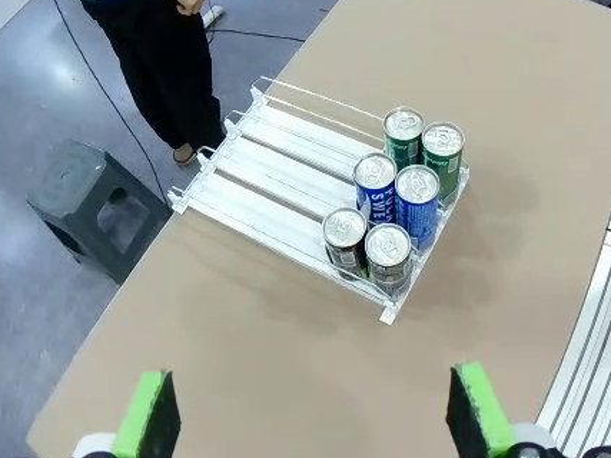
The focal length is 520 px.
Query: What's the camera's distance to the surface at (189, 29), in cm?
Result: 128.7cm
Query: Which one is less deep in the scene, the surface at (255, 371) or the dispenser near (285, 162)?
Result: the surface at (255, 371)
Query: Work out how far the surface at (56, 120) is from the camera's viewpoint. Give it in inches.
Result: 86.8in
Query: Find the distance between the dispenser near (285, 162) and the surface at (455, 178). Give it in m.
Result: 0.268m
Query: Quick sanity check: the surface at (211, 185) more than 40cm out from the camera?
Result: yes
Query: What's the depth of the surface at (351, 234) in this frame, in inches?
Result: 22.9in
